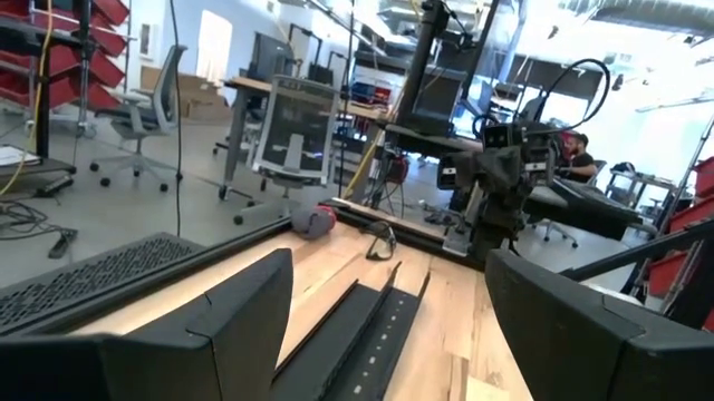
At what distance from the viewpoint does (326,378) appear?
1.050ft

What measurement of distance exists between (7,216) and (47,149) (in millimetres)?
933

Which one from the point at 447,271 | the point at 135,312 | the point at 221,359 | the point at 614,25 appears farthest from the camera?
the point at 614,25

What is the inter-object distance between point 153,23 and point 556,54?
16.281 ft

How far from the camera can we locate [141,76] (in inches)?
169.05

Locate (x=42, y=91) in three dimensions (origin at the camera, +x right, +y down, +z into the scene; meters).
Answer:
(-2.275, -0.802, 2.566)

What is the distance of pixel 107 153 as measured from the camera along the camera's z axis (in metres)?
3.588

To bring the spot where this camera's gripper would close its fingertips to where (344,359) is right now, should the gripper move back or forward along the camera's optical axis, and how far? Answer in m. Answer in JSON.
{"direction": "forward", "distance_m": 0.247}

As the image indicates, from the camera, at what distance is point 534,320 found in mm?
82

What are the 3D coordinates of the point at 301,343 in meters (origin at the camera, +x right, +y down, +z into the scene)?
(-0.060, 0.146, 0.374)

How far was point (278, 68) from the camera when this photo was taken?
3425mm

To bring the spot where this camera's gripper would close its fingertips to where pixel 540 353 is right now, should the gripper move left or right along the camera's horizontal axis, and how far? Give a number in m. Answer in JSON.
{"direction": "right", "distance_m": 0.030}

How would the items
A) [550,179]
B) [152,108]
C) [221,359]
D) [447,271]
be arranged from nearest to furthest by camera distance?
[221,359] → [550,179] → [447,271] → [152,108]

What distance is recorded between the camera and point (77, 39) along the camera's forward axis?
104.88 inches

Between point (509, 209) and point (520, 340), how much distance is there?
65.4cm

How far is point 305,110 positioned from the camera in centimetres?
238.3

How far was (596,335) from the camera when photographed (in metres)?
0.064

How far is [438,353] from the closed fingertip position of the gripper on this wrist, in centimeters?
35.5

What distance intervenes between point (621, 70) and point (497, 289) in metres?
5.481

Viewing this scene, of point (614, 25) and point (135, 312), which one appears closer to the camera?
point (135, 312)

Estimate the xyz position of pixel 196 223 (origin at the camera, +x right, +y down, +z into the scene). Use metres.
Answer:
(-1.147, 0.140, 2.536)

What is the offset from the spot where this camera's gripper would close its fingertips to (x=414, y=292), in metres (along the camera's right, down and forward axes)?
(0.073, 0.116, 0.440)

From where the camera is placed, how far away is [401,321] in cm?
45.7

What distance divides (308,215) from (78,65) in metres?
3.316

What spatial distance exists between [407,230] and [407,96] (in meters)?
0.513

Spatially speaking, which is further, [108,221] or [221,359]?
[108,221]

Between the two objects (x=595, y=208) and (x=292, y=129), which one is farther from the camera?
(x=292, y=129)
